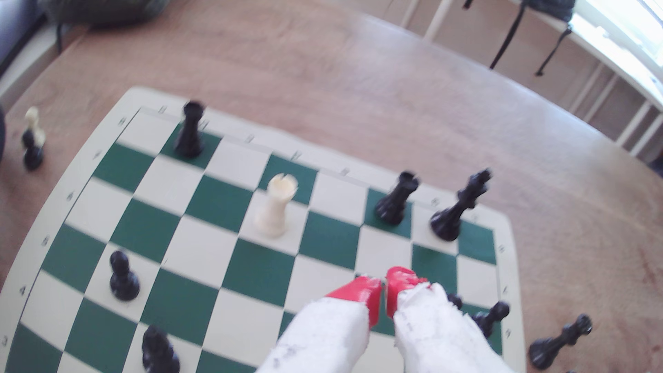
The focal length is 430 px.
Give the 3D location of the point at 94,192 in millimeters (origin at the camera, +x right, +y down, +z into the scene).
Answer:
(-161, -2, 226)

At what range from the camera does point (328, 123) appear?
350mm

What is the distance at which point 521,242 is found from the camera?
1.102 feet

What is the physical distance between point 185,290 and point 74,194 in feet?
0.332

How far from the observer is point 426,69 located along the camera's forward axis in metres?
0.498

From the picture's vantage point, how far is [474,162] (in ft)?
1.280

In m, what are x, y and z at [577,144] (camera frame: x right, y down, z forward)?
(0.334, -0.074, 0.534)

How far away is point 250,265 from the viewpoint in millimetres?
238

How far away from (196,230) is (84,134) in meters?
0.122

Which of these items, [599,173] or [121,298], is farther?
[599,173]

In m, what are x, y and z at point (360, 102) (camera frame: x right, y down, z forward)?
(0.011, -0.087, 0.392)

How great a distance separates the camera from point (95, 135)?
0.253 m

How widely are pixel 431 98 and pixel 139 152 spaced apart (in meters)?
0.309

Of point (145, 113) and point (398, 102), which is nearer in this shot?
point (145, 113)

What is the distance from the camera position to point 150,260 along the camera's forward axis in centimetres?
21.4

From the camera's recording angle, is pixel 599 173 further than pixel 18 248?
Yes

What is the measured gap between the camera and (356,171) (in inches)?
12.59

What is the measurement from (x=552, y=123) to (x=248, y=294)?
49.9 centimetres

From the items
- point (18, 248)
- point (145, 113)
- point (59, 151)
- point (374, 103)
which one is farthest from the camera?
point (374, 103)

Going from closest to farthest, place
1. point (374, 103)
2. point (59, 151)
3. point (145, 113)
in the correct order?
point (59, 151)
point (145, 113)
point (374, 103)

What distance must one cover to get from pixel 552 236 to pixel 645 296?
0.567 feet

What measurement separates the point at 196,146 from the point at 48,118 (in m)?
0.139

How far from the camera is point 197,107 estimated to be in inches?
9.87
